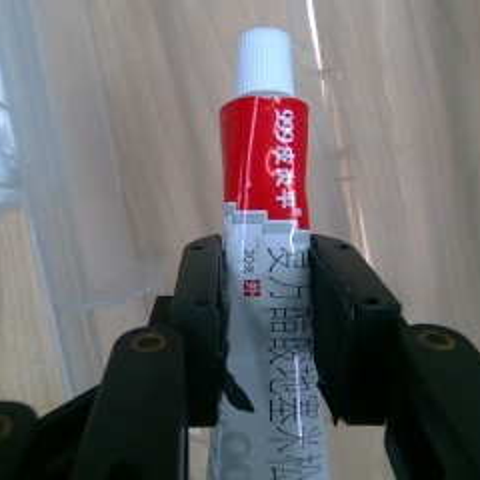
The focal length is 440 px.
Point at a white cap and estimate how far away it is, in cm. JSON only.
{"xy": [263, 69], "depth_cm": 10.7}
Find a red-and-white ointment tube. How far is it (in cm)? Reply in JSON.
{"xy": [267, 445], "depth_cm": 9.0}
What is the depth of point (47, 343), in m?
0.191
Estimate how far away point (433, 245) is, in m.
0.206
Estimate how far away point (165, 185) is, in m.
0.191
